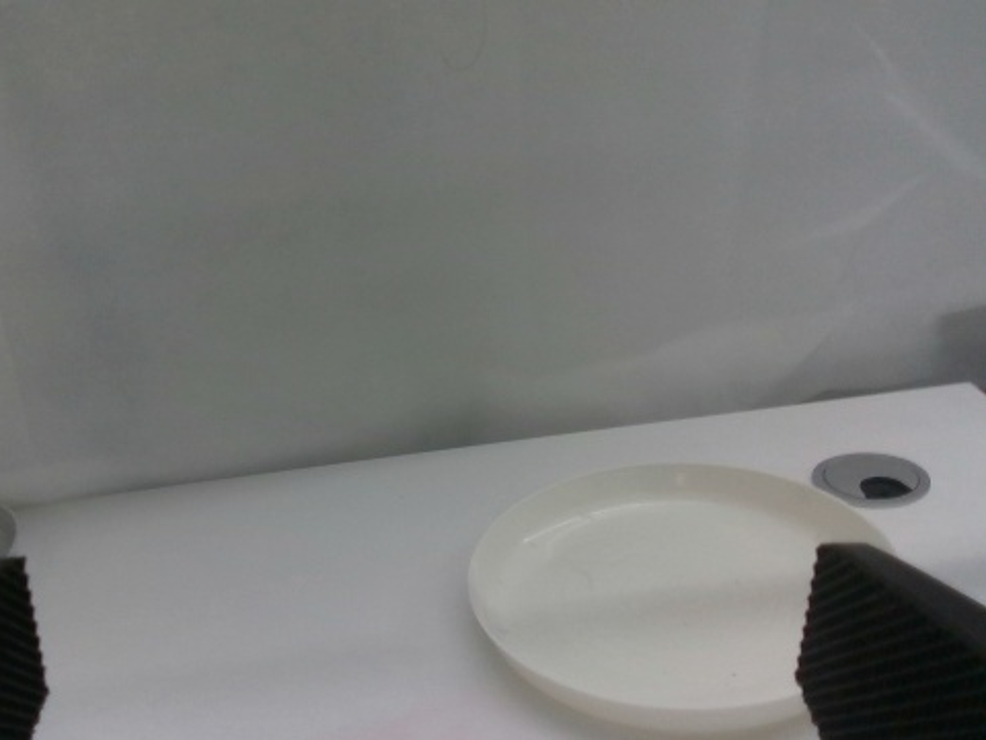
- Tell me how much farther the gripper must advance to line up with the cream-white bowl @ (660, 588).
a. 1.055 m b. 0.535 m c. 0.137 m d. 0.271 m
- d. 0.271 m
- lateral delta fingertips to the cream-white bowl @ (660, 588)
a. right: 0.117 m b. left: 0.117 m
- a. right: 0.117 m
